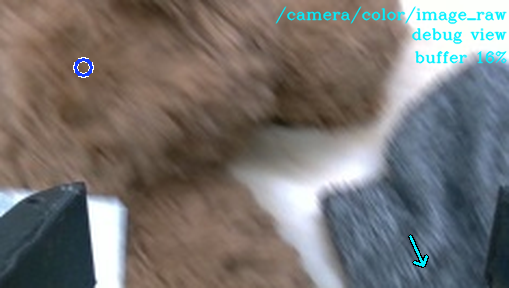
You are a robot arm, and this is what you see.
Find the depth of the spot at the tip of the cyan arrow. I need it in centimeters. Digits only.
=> 18.0
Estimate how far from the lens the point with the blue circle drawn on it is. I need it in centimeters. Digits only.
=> 14.3
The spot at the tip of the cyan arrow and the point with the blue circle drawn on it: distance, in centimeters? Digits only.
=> 14.1
